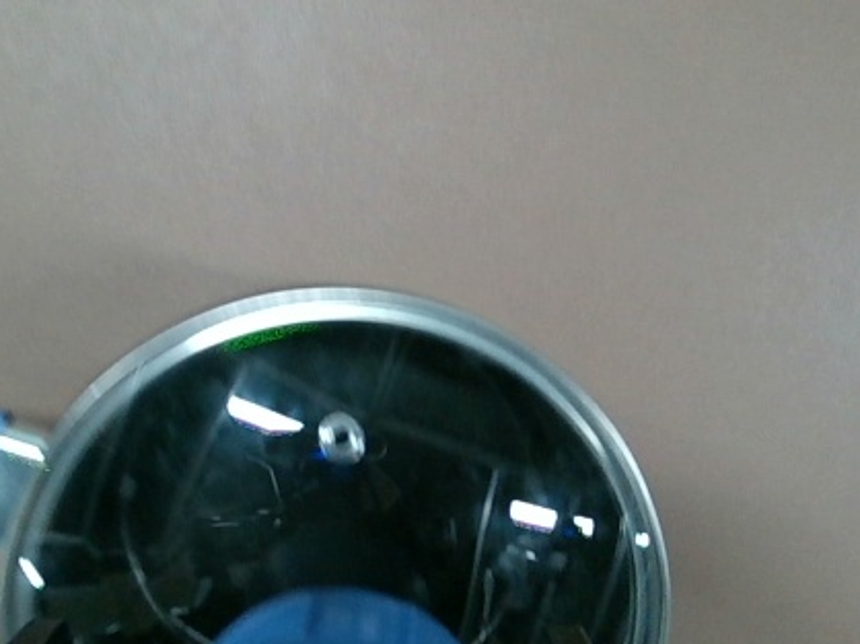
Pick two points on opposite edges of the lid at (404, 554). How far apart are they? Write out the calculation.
Real size ≈ 17.4 cm
Edge pixels: (6, 556), (663, 553)
Apparent size = √((663 - 6)² + (556 - 553)²) = 657 px
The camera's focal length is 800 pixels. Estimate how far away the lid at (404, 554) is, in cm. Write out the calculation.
Depth = focal length × real size / apparent size = 800 × 17.4 / 657 = 21.2 cm
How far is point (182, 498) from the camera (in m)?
0.202
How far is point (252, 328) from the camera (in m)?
0.200
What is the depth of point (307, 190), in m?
0.278
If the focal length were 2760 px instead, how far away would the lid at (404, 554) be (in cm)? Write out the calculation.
Depth = focal length × real size / apparent size = 2760 × 17.4 / 657 = 73.1 cm
